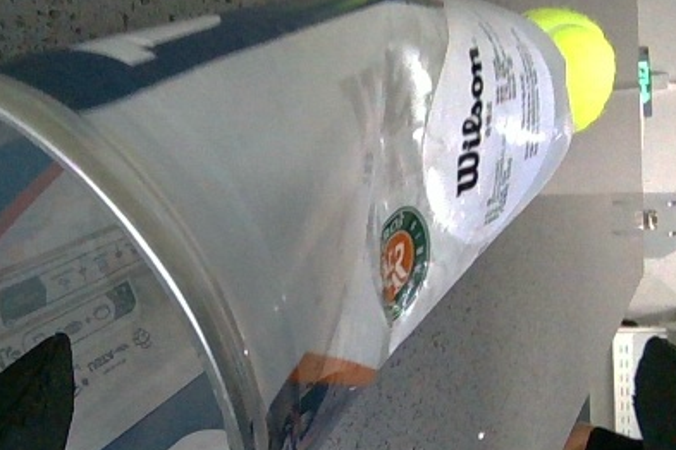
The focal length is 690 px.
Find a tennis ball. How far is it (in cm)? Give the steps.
Position in the image: (585, 48)
Endpoints: (560, 9), (603, 110)
Span in pixels = √((603 - 560)² + (110 - 9)²) = 110 px
Real span ≈ 5.5 cm
Depth = focal length · real span / span in pixels = 690 · 5.5 / 110 = 34.5 cm
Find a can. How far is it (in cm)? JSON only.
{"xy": [234, 201], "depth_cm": 8.5}
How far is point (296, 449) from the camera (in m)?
0.095
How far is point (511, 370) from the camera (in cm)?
43.5
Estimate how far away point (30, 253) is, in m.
0.129
